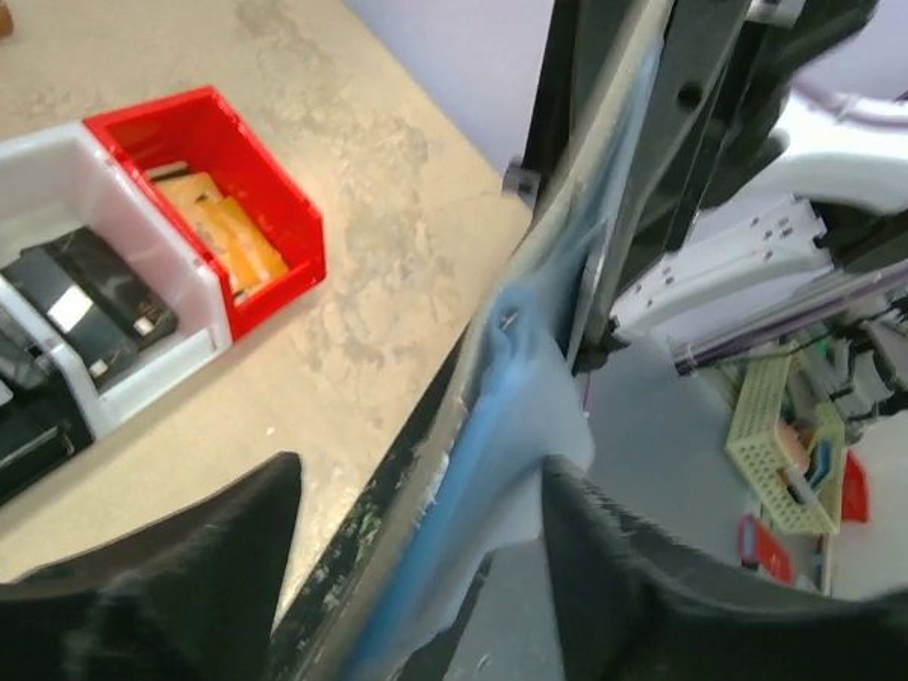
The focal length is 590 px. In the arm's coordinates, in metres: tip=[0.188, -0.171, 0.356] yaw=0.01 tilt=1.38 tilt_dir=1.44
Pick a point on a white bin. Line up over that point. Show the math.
White bin: at (49, 182)
Going straight down, the gripper lands at: (423, 467)
Gap right in the picture ≈ -0.137 m
Gap up in the picture ≈ 0.267 m
Picture right, in the arm's axes = (cos(yaw), sin(yaw)) = (cos(0.01), sin(0.01)) = (1.000, 0.010)
Picture up, in the arm's axes = (-sin(yaw), cos(yaw)) = (-0.010, 1.000)
Move = gap right × picture right + gap up × picture up = -0.137 × (1.000, 0.010) + 0.267 × (-0.010, 1.000) = (-0.140, 0.266) m
Goal = tip + move = (0.188, -0.171) + (-0.140, 0.266) = (0.048, 0.095) m
Length of the move = √((-0.140)² + 0.266²) = 0.301 m
Already lined up (within 0.02 m)? 0.301 ≥ 0.02, so no
